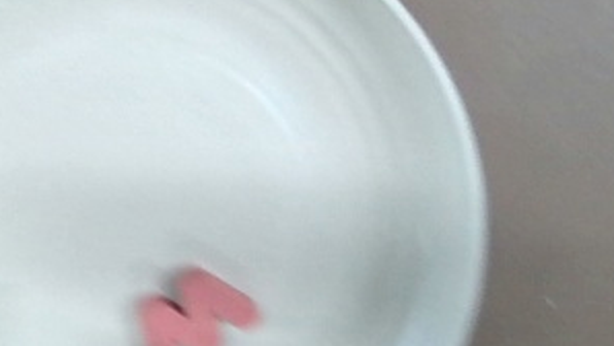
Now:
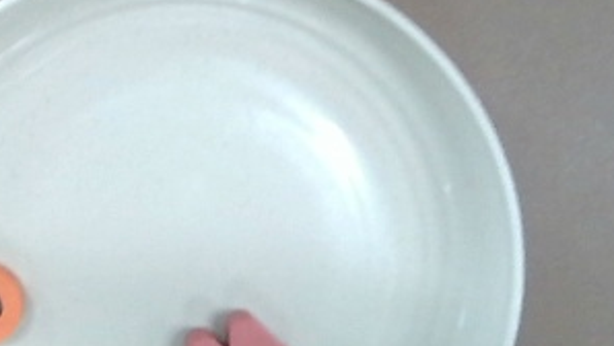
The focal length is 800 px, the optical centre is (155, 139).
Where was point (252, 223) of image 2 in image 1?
[183, 173]
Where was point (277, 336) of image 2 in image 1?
[234, 288]
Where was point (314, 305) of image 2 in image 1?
[268, 246]
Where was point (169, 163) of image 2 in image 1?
[80, 128]
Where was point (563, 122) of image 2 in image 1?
out of view
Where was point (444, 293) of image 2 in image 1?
[401, 206]
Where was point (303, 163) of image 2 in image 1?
[224, 99]
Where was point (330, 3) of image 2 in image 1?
out of view
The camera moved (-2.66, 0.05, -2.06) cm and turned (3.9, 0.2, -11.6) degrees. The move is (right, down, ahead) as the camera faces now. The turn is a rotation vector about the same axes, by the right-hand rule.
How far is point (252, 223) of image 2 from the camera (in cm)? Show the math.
Match in image 1: (183, 173)
Lens distortion: small
With the camera's turn undone = (183, 173) rotated by (-3.9, -0.2, 11.6) degrees = (167, 232)
Shift in x = 167 − 252 = -85 px
Pixels from centre = 167 − 155 = 12 px
Depth = (focal length × move right − pixels from centre × move ahead) / shift = (800 × (-2.66) − 12 × (-2.06)) / (-85) = (-2128 − (-24.72)) / (-85) = -2103.28 / (-85) = 24.7 cm
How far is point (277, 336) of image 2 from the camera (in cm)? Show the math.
Match in image 1: (234, 288)
Lens distortion: small
With the camera's turn undone = (234, 288) rotated by (-3.9, -0.2, 11.6) degrees = (195, 358)
Shift in x = 195 − 277 = -82 px
Pixels from centre = 195 − 155 = 40 px
Depth = (focal length × move right − pixels from centre × move ahead) / shift = (800 × (-2.66) − 40 × (-2.06)) / (-82) = (-2128 − (-82.4)) / (-82) = -2045.6 / (-82) = 24.9 cm
